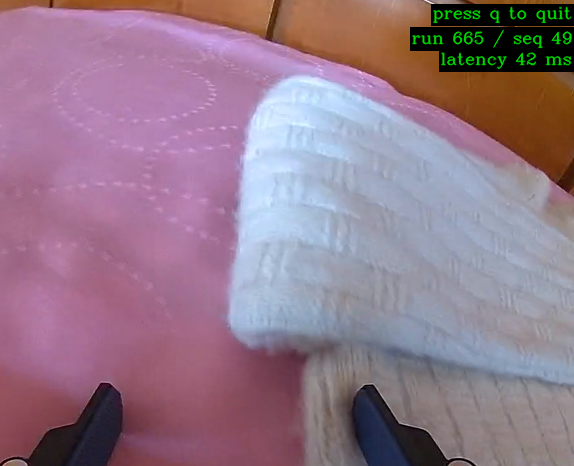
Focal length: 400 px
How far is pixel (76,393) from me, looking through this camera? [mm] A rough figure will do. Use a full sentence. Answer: The z-distance from the camera to pixel (76,393) is 108 millimetres.
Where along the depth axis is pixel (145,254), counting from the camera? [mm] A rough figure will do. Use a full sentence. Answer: Along the camera's viewing axis, pixel (145,254) is 161 millimetres out.
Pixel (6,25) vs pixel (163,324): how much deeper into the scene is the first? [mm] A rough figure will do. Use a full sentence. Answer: Behind pixel (163,324), at a greater camera distance, sits pixel (6,25), by 219 millimetres.
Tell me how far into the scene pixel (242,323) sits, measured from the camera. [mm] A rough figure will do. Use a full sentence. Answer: Pixel (242,323) lies at roughly 136 millimetres from the camera.
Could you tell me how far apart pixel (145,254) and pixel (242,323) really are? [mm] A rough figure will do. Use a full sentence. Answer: The segment joining pixel (145,254) and pixel (242,323) has a length of 56 millimetres.
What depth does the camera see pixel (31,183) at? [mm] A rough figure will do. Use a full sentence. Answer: Pixel (31,183) lies at roughly 175 millimetres from the camera.
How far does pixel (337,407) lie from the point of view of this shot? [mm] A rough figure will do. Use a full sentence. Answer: Along the camera's viewing axis, pixel (337,407) is 128 millimetres out.
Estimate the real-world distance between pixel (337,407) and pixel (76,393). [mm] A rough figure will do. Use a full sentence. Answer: The real-world distance between pixel (337,407) and pixel (76,393) is approximately 89 millimetres.
